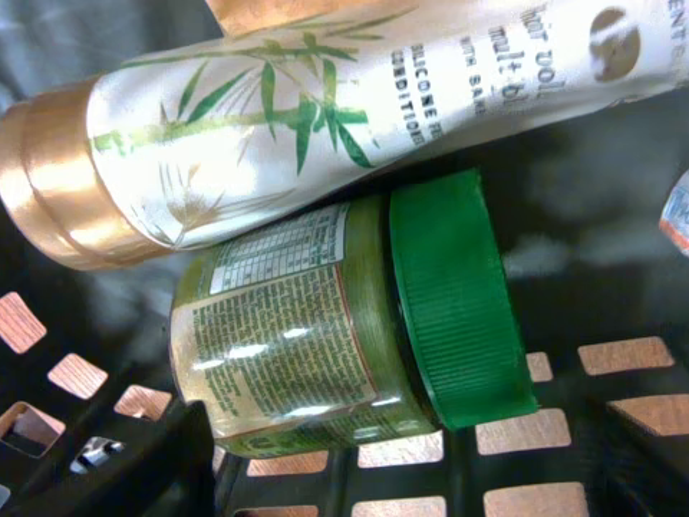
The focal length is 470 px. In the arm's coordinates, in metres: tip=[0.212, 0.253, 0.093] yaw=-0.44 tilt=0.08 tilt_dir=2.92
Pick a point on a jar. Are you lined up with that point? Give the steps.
Jar: pixel (346, 346)
Where the gripper would land: (395, 399)
Offset right in the picture ≈ -0.011 m
Offset up in the picture ≈ 0.011 m
Picture right, in the arm's axes = (cos(yaw), sin(yaw)) = (cos(-0.44), sin(-0.44)) = (0.905, -0.426)
Picture up, in the arm's axes = (-sin(yaw), cos(yaw)) = (0.426, 0.905)
Move = offset right * picture right + offset up * picture up = -0.011 * (0.905, -0.426) + 0.011 * (0.426, 0.905) = (-0.005, 0.015) m
Target = tip + move = (0.212, 0.253) + (-0.005, 0.015) = (0.207, 0.268) m
Length of the move = sqrt((-0.005)^2 + 0.015^2) = 0.016 m
Lined up (within 0.02 m)? 0.016 < 0.02, so yes
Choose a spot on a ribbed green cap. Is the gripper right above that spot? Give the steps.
Ribbed green cap: pixel (464, 336)
Where the gripper would land: (395, 399)
Offset right in the picture ≈ 0.014 m
Offset up in the picture ≈ 0.014 m
Picture right, in the arm's axes = (cos(yaw), sin(yaw)) = (cos(-0.44), sin(-0.44)) = (0.905, -0.426)
Picture up, in the arm's axes = (-sin(yaw), cos(yaw)) = (0.426, 0.905)
Move = offset right * picture right + offset up * picture up = 0.014 * (0.905, -0.426) + 0.014 * (0.426, 0.905) = (0.019, 0.007) m
Target = tip + move = (0.212, 0.253) + (0.019, 0.007) = (0.231, 0.260) m
Length of the move = sqrt(0.019^2 + 0.007^2) = 0.02025 m
Lined up (within 0.02 m)? 0.02025 >= 0.02, so no
